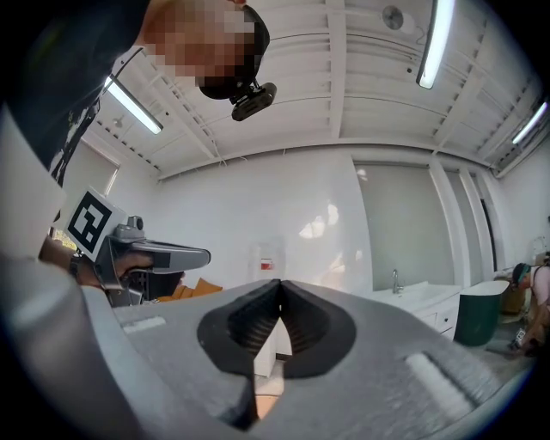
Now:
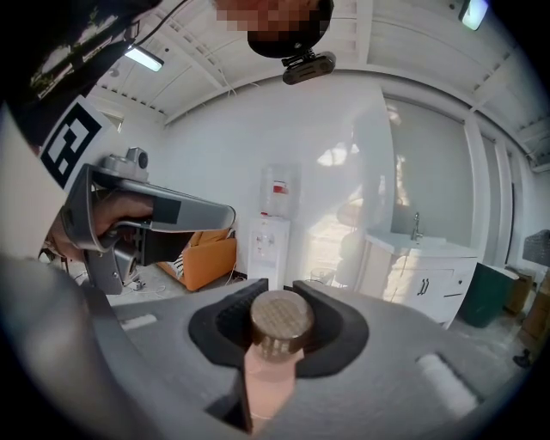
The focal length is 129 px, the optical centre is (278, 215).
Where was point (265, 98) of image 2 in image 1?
[252, 172]
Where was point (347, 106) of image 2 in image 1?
[323, 180]
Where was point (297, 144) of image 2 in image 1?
[281, 219]
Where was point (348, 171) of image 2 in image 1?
[328, 240]
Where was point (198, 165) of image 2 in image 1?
[188, 229]
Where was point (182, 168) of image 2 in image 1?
[172, 229]
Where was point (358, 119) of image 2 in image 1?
[333, 191]
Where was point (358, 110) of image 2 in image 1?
[333, 182]
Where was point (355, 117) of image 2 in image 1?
[330, 189]
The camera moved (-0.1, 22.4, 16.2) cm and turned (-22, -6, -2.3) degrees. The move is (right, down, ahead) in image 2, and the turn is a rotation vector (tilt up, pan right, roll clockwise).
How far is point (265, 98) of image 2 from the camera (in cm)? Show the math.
In image 1: (252, 172)
Lens distortion: too large to triangulate
Estimated depth ≈ 137.7 cm
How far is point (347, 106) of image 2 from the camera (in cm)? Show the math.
In image 1: (323, 180)
Lens distortion: too large to triangulate
Estimated depth ≈ 108.1 cm
